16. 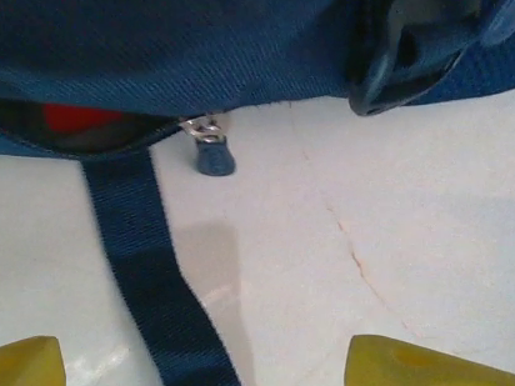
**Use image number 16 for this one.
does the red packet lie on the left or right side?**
left

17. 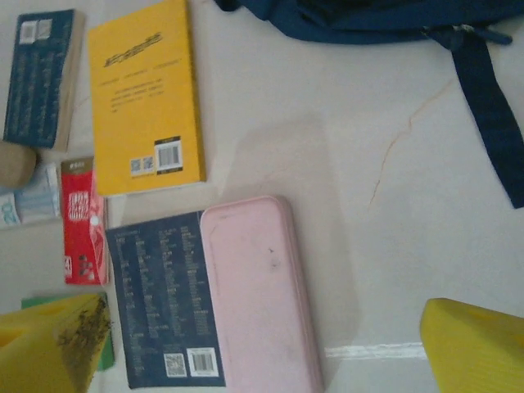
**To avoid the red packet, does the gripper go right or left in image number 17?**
right

